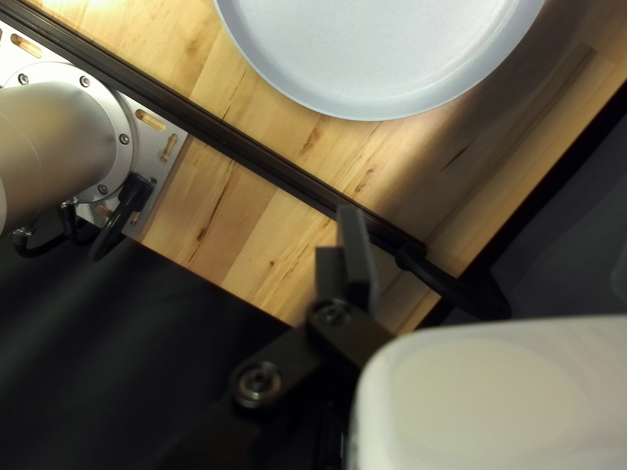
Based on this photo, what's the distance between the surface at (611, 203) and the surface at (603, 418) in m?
0.379

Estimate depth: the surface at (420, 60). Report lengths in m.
0.367

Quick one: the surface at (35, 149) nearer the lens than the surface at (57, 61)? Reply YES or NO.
YES

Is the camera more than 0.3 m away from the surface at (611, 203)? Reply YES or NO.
YES

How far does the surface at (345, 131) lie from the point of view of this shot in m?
0.398

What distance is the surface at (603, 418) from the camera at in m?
0.063

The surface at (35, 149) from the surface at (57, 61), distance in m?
0.124

